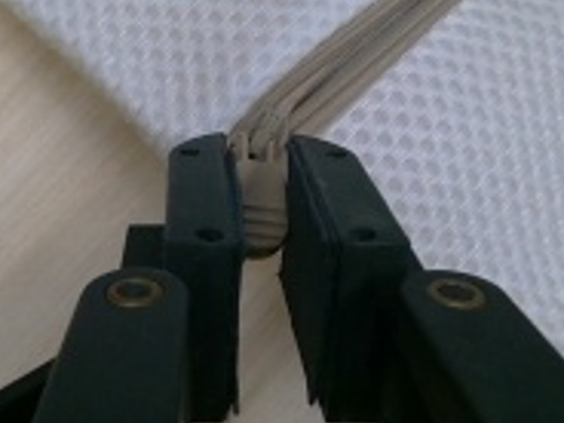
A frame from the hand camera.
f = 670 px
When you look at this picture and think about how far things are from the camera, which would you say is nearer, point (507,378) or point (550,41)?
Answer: point (507,378)
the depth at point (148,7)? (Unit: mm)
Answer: 138
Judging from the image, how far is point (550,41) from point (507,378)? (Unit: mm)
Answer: 117
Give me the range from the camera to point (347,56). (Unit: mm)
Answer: 138
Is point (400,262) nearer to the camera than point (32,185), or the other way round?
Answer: point (400,262)
